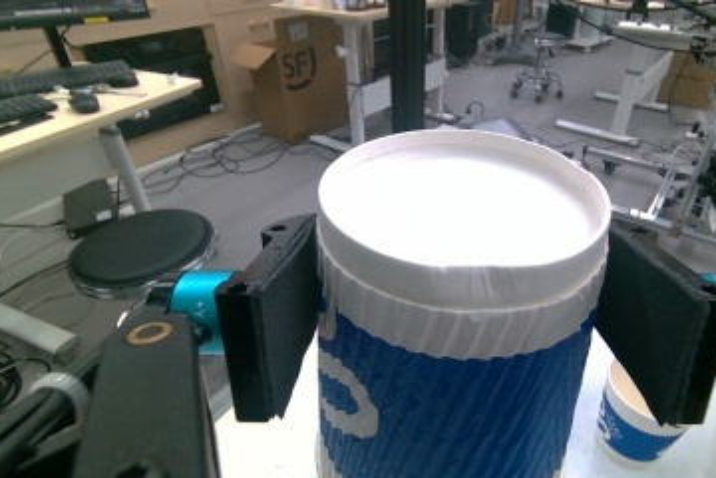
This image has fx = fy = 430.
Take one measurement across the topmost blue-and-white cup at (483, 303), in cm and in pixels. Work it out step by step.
Physical span: about 5.2 cm
Edge pixels: (323, 303), (595, 303)
Span in the image = 595 - 323 = 272 px
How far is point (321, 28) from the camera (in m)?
2.341
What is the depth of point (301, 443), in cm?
42.0
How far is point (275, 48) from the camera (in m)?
2.226
